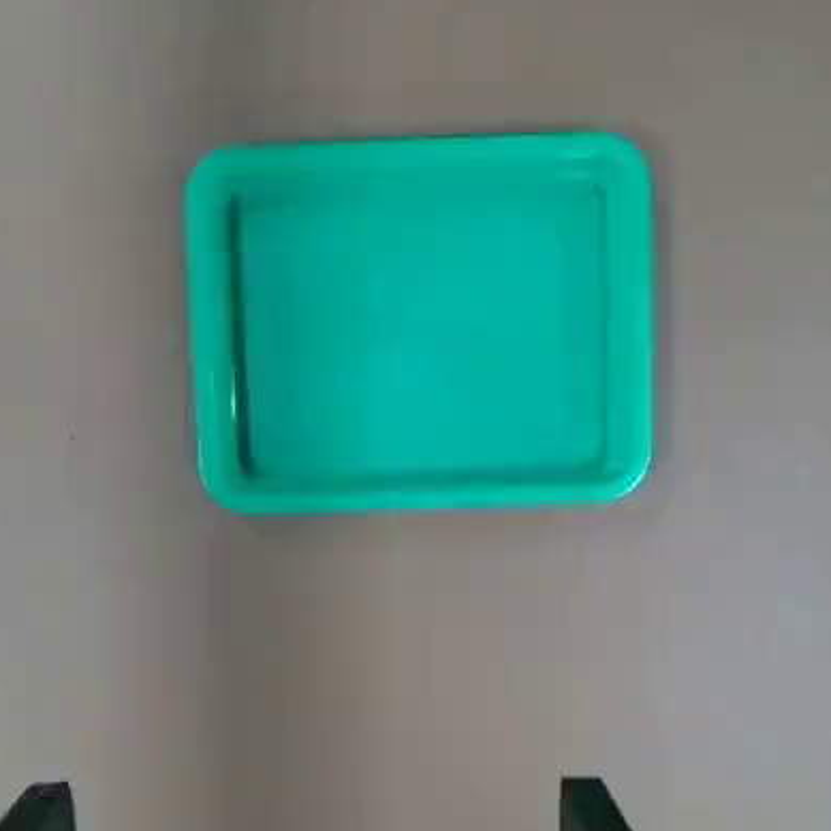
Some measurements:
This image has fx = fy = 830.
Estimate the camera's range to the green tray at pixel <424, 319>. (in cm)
62.2cm
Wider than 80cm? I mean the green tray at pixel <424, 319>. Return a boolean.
False
